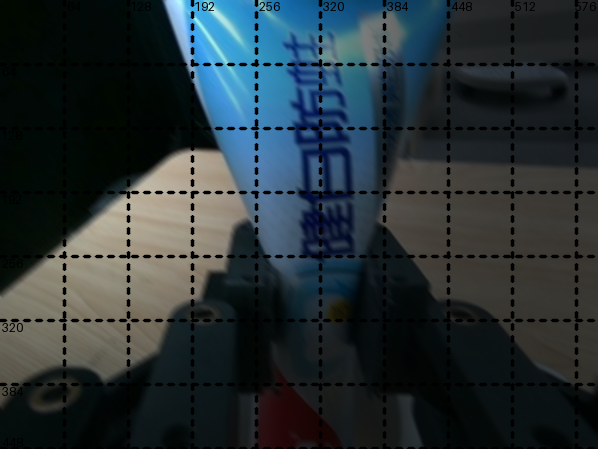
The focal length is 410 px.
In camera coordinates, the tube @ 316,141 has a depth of 7.5 cm.
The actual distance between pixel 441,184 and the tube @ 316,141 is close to 30.2 cm.
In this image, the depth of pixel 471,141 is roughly 158.2 cm.
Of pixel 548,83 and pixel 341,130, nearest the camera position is pixel 341,130.
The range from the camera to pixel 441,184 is 35.2 cm.
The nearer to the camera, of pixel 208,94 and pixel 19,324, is pixel 208,94.
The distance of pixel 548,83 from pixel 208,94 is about 197.0 cm.
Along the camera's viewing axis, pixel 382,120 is 7.7 cm out.
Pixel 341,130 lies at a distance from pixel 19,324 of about 33.9 cm.
